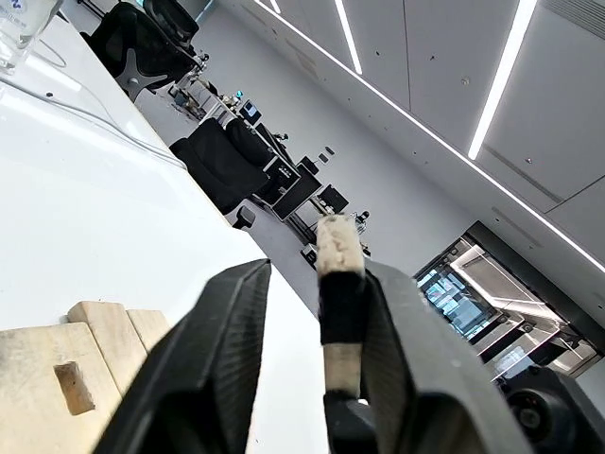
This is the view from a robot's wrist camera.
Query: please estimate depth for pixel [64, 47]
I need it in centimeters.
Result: It's about 75.5 centimeters away.
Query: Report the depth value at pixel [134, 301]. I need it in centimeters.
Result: Roughly 30.0 centimeters.
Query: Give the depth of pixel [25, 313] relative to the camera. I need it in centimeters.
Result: About 21.0 centimeters from the camera.
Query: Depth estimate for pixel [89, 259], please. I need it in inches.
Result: About 11.6 inches.
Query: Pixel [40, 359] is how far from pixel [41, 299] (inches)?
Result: 3.0 inches
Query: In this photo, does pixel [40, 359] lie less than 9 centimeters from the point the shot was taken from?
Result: no
